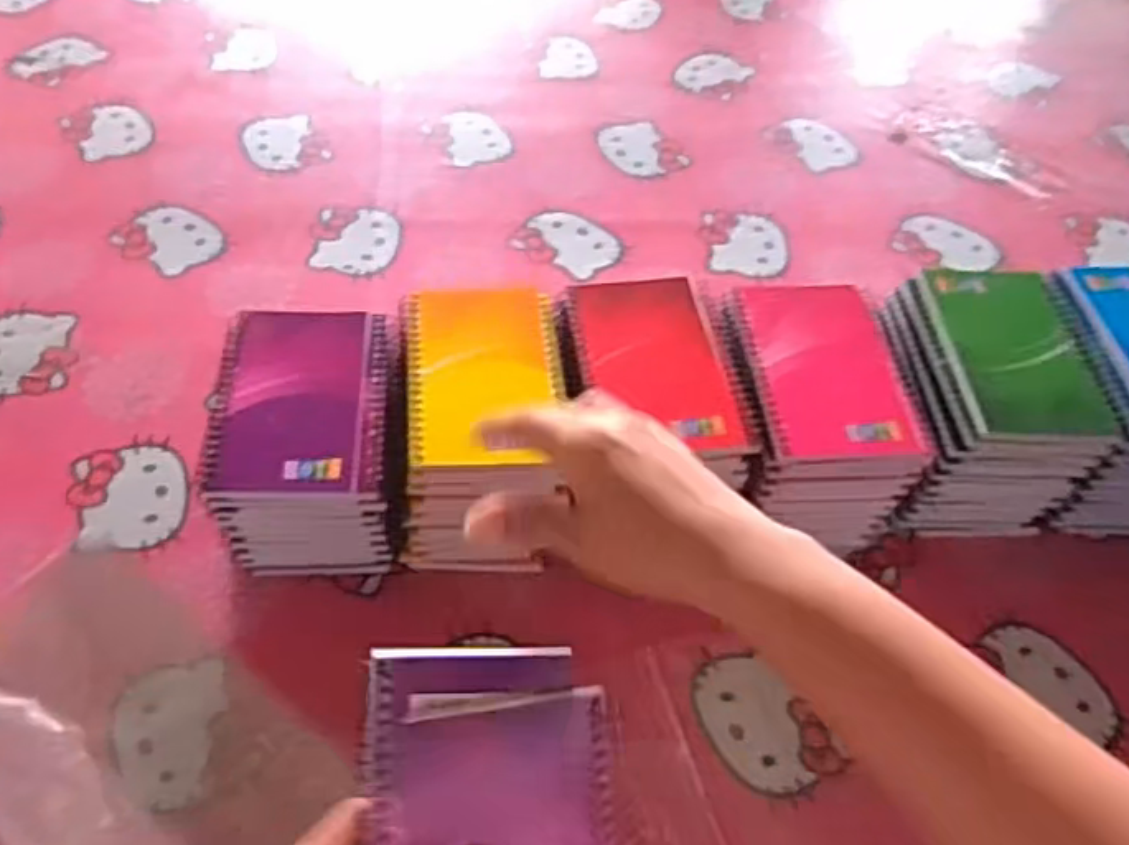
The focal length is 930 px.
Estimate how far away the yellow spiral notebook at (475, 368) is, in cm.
53.7
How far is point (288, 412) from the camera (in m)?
0.522
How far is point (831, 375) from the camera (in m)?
0.544
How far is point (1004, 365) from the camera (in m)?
0.551
